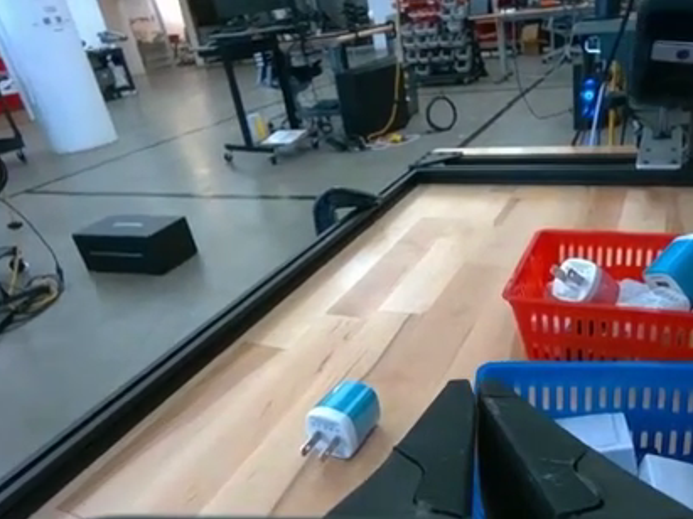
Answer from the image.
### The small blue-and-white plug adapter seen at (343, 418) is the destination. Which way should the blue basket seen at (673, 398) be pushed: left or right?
left

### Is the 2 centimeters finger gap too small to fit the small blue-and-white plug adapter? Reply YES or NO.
YES.

